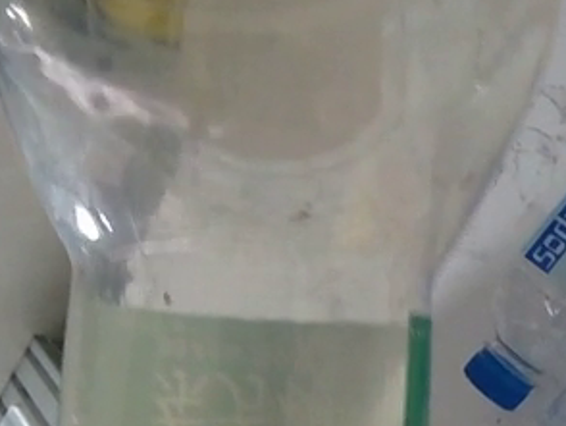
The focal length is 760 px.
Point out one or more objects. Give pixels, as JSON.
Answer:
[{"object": "green label band", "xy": [247, 394]}]

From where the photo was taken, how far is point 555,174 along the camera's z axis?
425mm

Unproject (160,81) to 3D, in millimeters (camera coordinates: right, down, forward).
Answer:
(-13, -14, 81)

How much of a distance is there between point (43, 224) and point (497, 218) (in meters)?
0.418

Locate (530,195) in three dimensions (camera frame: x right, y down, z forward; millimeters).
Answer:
(140, -9, 430)

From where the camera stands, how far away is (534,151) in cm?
43.9

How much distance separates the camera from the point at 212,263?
0.081m

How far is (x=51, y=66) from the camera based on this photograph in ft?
0.282

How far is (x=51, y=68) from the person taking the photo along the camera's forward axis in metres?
0.086

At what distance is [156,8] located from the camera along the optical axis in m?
0.081

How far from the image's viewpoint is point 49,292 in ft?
2.339

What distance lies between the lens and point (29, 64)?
0.087 m
